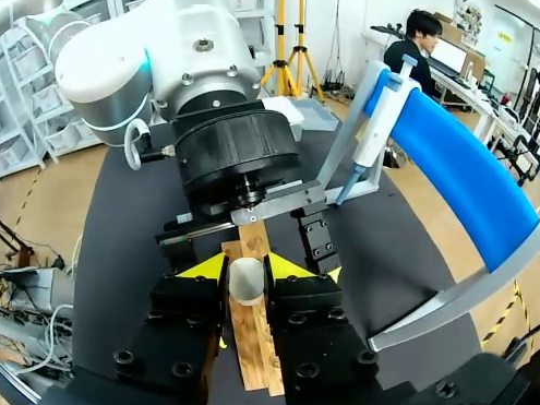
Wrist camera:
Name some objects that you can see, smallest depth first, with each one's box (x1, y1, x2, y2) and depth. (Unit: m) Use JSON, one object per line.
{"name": "white storage bin", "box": [46, 123, 80, 152], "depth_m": 1.607}
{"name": "white storage bin", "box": [74, 120, 96, 140], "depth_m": 1.747}

